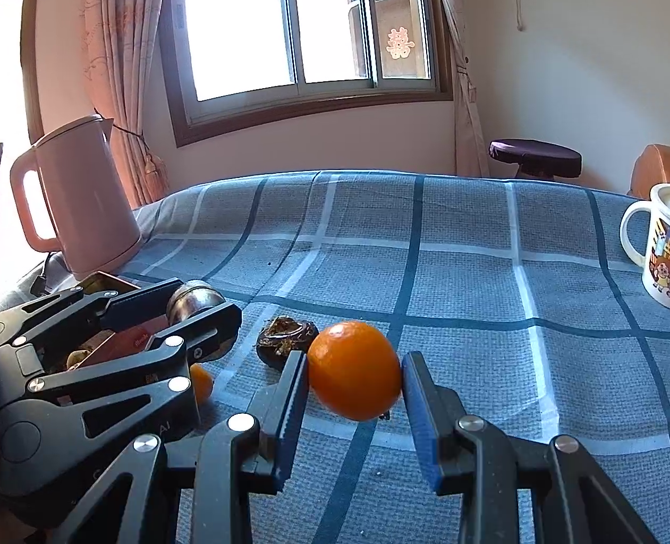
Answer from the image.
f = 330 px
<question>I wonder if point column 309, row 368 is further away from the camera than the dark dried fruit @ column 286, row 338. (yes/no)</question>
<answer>No.</answer>
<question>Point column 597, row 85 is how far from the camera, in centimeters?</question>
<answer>Roughly 134.3 cm.</answer>
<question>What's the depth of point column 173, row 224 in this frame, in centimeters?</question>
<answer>Roughly 45.9 cm.</answer>
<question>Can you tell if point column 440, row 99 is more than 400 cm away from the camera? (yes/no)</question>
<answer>No.</answer>
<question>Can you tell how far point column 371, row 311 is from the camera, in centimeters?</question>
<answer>Roughly 25.6 cm.</answer>
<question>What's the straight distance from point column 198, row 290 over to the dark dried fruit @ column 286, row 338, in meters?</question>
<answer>Roughly 0.064 m.</answer>
